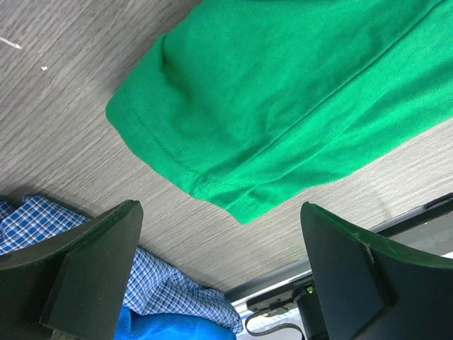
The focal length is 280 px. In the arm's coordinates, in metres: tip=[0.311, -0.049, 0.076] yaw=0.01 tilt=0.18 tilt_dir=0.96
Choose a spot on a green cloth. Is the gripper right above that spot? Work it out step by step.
Green cloth: at (266, 99)
Spot straight below the gripper: (215, 163)
Offset right in the picture ≈ 0.028 m
Offset up in the picture ≈ 0.043 m
Picture right, in the arm's axes = (cos(yaw), sin(yaw)) = (cos(0.01), sin(0.01)) = (1.000, 0.010)
Picture up, in the arm's axes = (-sin(yaw), cos(yaw)) = (-0.010, 1.000)
Move = offset right × picture right + offset up × picture up = 0.028 × (1.000, 0.010) + 0.043 × (-0.010, 1.000) = (0.028, 0.043) m
New position = tip + move = (0.311, -0.049) + (0.028, 0.043) = (0.339, -0.006) m
Length of the move = √(0.028² + 0.043²) = 0.051 m
Lined up (within 0.02 m)? 0.051 ≥ 0.02, so no
